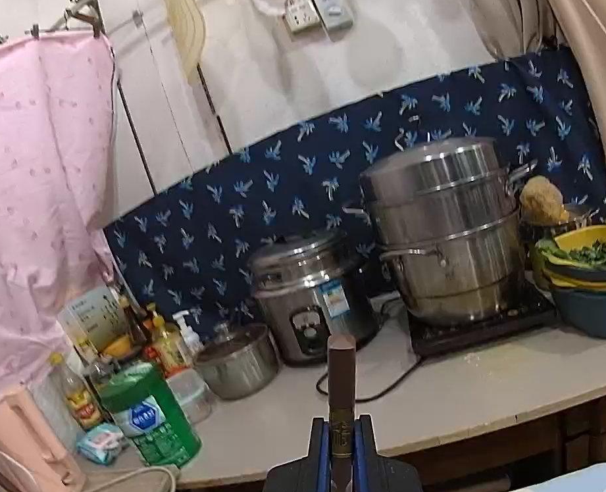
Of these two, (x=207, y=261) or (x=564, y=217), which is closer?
(x=564, y=217)

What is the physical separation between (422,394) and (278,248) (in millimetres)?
430

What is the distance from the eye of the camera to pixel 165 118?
1207mm

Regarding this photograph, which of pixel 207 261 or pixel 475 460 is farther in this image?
pixel 207 261

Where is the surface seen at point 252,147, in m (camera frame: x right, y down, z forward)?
(-0.136, -0.264, 1.062)

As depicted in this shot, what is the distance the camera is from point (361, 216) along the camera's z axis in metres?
1.055

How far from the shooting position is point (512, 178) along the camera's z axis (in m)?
0.663

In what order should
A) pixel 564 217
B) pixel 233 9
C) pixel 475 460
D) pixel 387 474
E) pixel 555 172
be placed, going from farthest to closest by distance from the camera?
pixel 233 9, pixel 555 172, pixel 564 217, pixel 475 460, pixel 387 474

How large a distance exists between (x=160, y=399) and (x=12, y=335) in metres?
0.468

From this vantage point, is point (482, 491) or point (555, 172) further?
point (555, 172)

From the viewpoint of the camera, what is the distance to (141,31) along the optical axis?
3.800 ft

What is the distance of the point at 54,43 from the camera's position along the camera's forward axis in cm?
97.4

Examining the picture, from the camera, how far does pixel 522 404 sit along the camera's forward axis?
48.0 cm

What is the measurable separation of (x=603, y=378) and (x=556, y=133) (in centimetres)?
63.5

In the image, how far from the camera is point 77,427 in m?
0.876

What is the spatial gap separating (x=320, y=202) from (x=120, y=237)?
0.639 metres

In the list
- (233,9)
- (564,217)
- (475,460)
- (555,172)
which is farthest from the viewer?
(233,9)

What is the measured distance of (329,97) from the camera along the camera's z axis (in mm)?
1112

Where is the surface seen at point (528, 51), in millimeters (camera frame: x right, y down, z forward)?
(571, -558, 886)

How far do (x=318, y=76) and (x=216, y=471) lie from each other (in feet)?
3.338

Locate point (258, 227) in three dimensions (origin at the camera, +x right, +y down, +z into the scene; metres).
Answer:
(-0.121, -0.051, 1.111)

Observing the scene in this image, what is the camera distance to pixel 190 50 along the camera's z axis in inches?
35.76

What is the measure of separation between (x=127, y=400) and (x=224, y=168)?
0.672 metres
